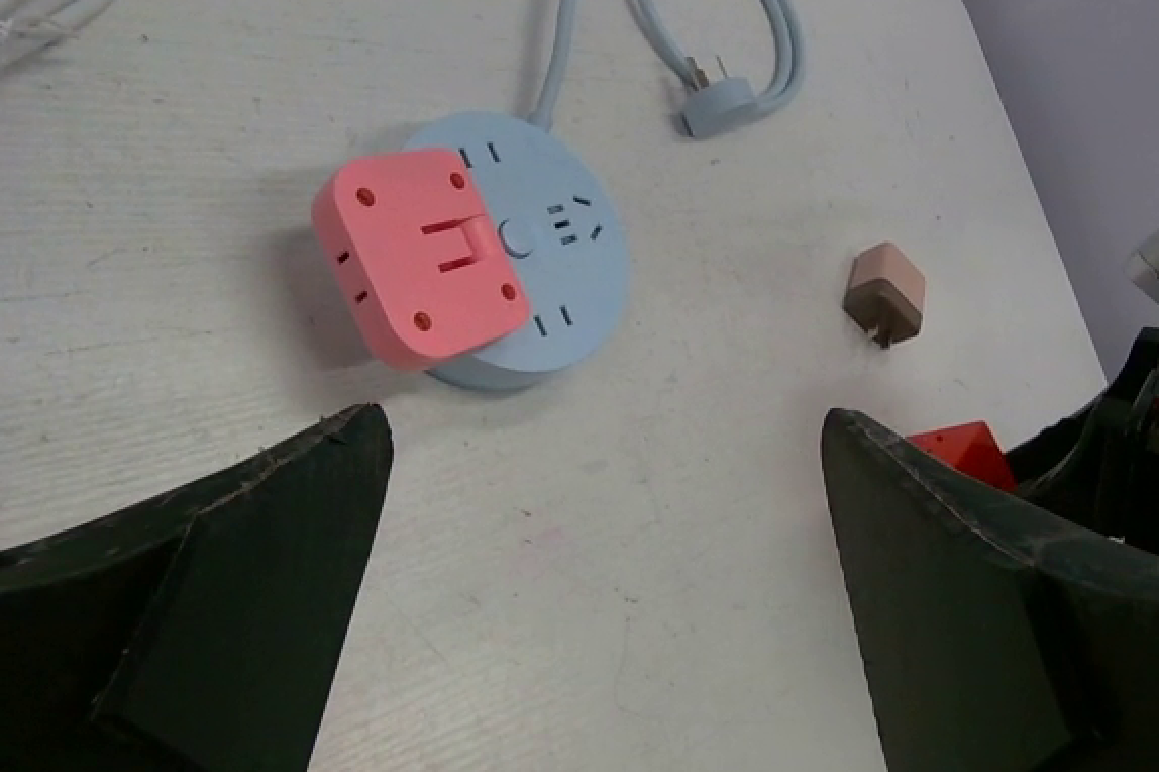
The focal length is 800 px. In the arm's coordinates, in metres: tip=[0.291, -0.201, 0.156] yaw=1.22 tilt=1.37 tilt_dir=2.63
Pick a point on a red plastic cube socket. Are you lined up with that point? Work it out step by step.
Red plastic cube socket: pixel (406, 229)
Spot straight below the gripper: (335, 532)
Offset right in the image ≈ -0.010 m (measured in the arm's xy plane; from this camera angle, the point appears right of the landing spot)
Offset up in the image ≈ 0.080 m
Image right, in the arm's axes = (cos(yaw), sin(yaw)) = (cos(1.22), sin(1.22)) = (0.344, 0.939)
Image up, in the arm's axes = (-sin(yaw), cos(yaw)) = (-0.939, 0.344)
Move = offset right · image right + offset up · image up = -0.010 · (0.344, 0.939) + 0.080 · (-0.939, 0.344) = (-0.079, 0.018) m
New position = tip + move = (0.291, -0.201) + (-0.079, 0.018) = (0.212, -0.183) m
Length of the move = √((-0.079)² + 0.018²) = 0.081 m
Lined up (within 0.02 m)? 0.081 ≥ 0.02, so no
